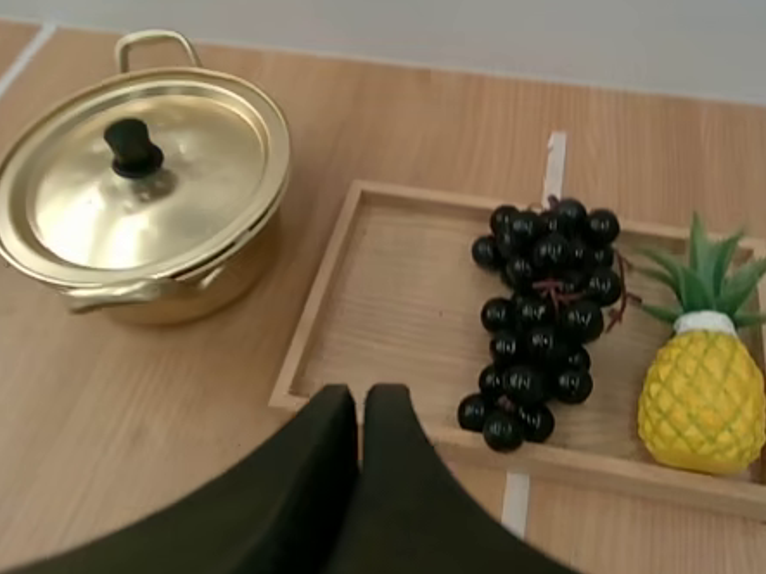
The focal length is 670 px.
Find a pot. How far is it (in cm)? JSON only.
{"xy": [142, 199], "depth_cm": 36.7}
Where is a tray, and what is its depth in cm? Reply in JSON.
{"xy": [384, 312], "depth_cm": 40.0}
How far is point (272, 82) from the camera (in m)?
0.539
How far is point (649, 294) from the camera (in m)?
0.404
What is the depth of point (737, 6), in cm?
45.1
